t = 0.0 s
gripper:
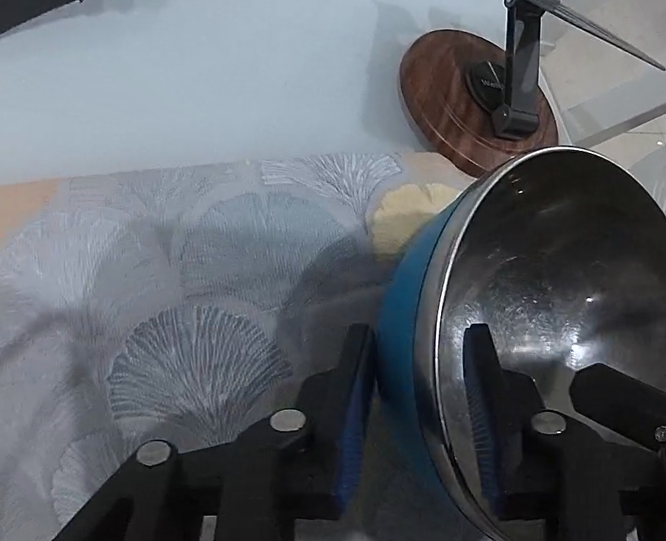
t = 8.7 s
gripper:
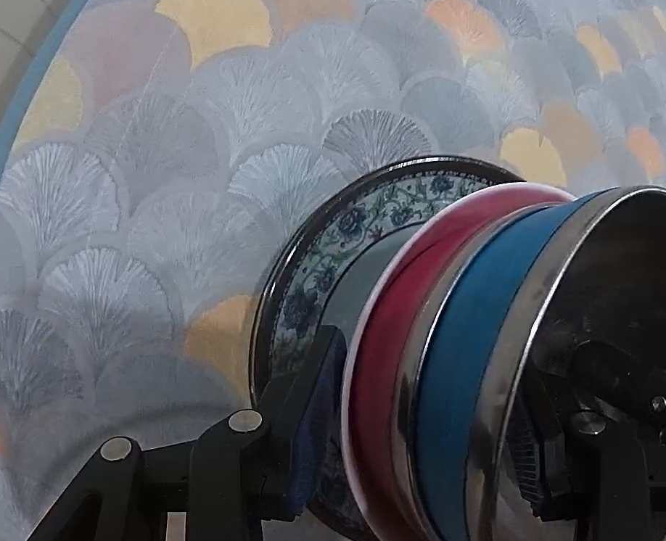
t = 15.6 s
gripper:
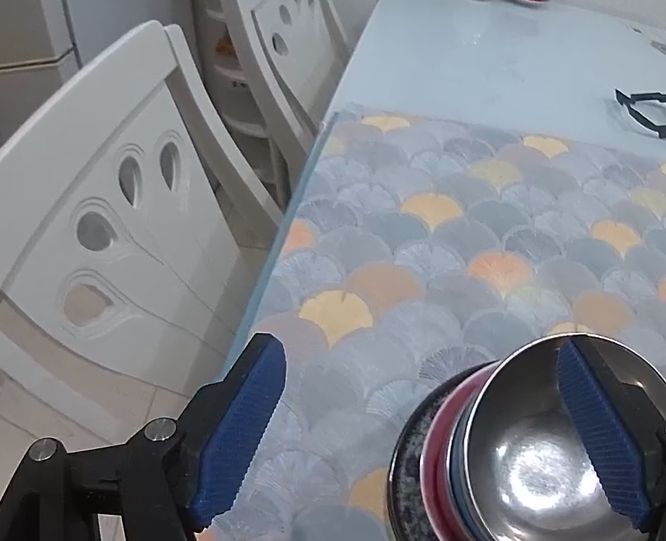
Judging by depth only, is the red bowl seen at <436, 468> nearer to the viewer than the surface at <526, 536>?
no

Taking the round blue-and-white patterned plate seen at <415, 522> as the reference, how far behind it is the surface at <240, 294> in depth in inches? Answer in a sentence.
Relative to the camera, the surface at <240, 294> is deeper than the round blue-and-white patterned plate seen at <415, 522> by 12.3 in.

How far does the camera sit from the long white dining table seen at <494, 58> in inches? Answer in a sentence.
The range from the camera to the long white dining table seen at <494, 58> is 25.2 in.

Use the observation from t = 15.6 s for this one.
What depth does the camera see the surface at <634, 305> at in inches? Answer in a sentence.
The camera is separated from the surface at <634, 305> by 13.0 in.

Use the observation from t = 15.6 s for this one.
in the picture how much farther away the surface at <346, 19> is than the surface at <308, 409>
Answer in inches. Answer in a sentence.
Taking the surface at <308, 409> as the reference, the surface at <346, 19> is farther away by 22.9 in.

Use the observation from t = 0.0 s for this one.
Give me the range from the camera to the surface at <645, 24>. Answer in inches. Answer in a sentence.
The surface at <645, 24> appears at a camera distance of 82.1 in.

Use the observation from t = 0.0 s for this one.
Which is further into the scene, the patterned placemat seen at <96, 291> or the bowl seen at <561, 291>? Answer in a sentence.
Out of the patterned placemat seen at <96, 291> and the bowl seen at <561, 291>, the one further from the camera is the bowl.

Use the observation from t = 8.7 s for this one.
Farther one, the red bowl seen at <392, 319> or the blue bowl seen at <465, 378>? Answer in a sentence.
Comparing the blue bowl seen at <465, 378> and the red bowl seen at <392, 319>, the more distant object is the red bowl.

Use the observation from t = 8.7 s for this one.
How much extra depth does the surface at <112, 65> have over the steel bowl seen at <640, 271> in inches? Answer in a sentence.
The depth gap between the steel bowl seen at <640, 271> and the farther surface at <112, 65> is 1.3 in.

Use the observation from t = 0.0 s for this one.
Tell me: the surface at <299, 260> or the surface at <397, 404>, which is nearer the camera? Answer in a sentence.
Of the surface at <299, 260> and the surface at <397, 404>, nearest the camera position is the surface at <397, 404>.

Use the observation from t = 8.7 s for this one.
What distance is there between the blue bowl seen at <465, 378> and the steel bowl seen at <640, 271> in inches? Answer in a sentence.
The distance separating the blue bowl seen at <465, 378> and the steel bowl seen at <640, 271> is roughly 3.5 in.

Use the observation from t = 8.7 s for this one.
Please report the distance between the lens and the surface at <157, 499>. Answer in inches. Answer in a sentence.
The camera sees the surface at <157, 499> at a depth of 3.0 in.

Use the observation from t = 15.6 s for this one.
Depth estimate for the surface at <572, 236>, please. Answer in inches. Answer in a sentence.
The z-distance from the camera to the surface at <572, 236> is 15.1 in.

